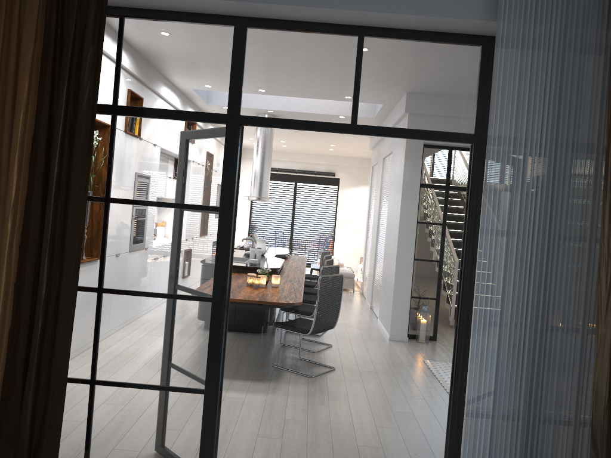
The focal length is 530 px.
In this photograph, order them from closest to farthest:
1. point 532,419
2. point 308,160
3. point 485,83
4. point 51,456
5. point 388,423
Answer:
point 51,456 → point 532,419 → point 485,83 → point 388,423 → point 308,160

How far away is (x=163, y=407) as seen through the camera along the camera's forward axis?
118 inches

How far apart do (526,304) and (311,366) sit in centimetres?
331

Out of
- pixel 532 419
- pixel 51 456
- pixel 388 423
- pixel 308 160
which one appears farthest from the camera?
pixel 308 160

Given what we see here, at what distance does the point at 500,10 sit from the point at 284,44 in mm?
1152

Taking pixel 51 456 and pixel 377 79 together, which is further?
pixel 377 79

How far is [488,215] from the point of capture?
2717 mm

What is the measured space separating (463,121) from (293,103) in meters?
0.96

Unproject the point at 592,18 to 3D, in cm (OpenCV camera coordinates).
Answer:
(147, -101, 271)

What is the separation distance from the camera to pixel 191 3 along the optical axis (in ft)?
9.31

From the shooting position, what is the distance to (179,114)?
2.97 m

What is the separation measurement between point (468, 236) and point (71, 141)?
7.12 feet

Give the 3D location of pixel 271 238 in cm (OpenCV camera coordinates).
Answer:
(-102, 71, 1593)

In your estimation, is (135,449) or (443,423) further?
(443,423)

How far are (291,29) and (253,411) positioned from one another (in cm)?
295

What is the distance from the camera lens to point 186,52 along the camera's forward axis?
2983 millimetres

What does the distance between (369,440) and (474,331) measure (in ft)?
5.38

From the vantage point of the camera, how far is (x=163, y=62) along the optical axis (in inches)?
118

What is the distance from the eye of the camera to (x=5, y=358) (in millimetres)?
2690

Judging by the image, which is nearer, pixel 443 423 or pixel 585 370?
pixel 585 370

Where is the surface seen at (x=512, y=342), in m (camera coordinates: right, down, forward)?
(1.07, 0.66, 2.73)

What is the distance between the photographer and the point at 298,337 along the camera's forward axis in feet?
22.6

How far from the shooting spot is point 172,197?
299 cm
